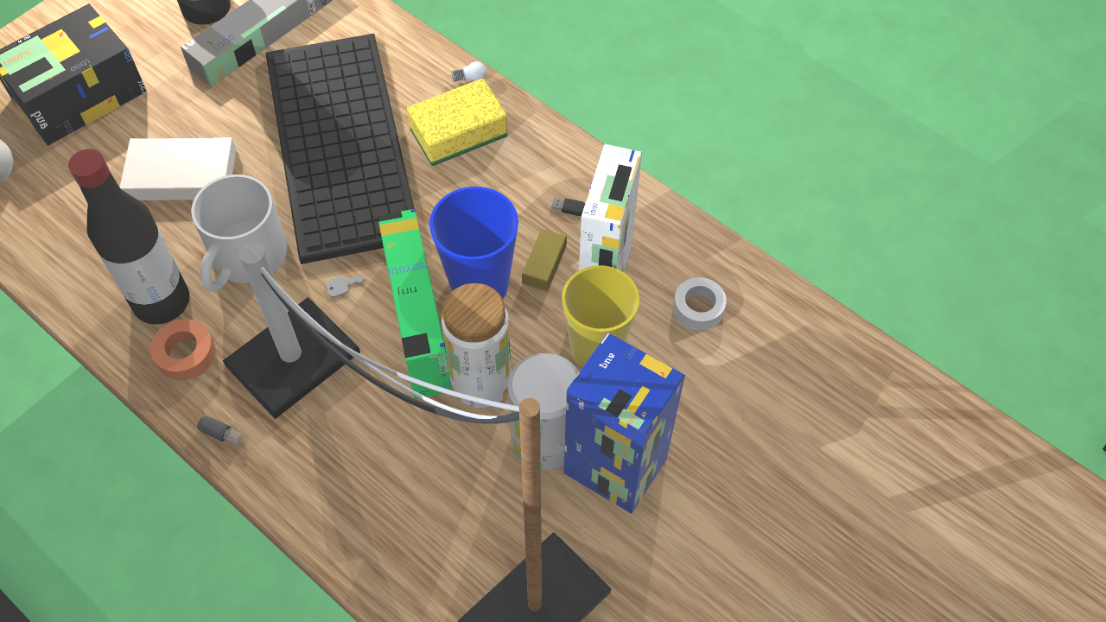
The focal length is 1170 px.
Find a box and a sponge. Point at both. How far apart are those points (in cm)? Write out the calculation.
Box: pixel (610, 209), depth ~ 108.7 cm
Sponge: pixel (457, 122), depth ~ 129.7 cm
Gap across the image ~ 19.6 cm
Depth gap = 129.7 - 108.7 = 21.0 cm
Total distance = sqrt(gap across the image**2 + depth gap**2) = sqrt(19.6**2 + 21.0**2) = 28.7 cm
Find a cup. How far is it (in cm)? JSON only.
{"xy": [598, 308], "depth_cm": 117.5}
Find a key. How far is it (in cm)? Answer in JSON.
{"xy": [341, 285], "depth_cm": 122.9}
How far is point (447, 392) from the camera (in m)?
0.815
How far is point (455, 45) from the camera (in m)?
1.407
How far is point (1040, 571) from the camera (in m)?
1.078
